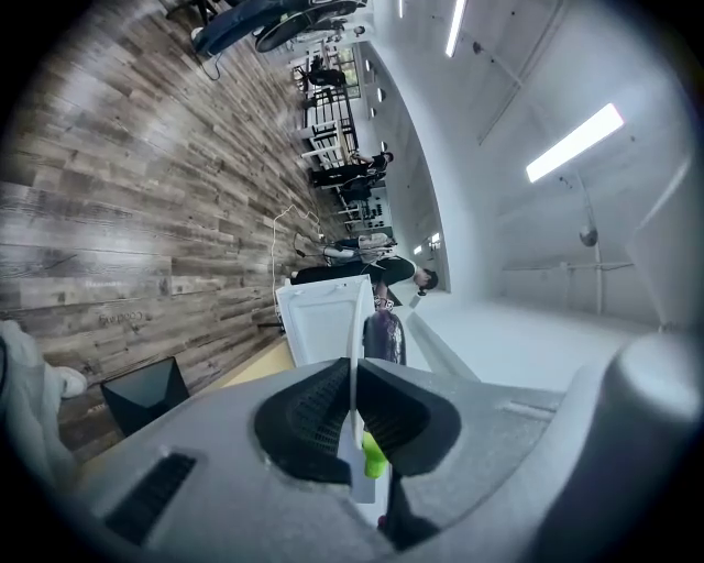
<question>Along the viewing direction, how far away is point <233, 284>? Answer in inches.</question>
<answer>It's 43 in away.</answer>
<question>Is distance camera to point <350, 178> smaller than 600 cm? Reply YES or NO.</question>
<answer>YES</answer>
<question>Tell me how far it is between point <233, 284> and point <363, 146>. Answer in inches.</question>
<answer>Around 179 in.</answer>
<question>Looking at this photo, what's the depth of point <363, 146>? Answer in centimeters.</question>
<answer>Looks like 370 cm.</answer>
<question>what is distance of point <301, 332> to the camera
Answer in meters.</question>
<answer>Around 0.43 m.</answer>
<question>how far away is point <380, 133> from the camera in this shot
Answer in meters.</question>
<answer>I'd say 3.56 m.</answer>
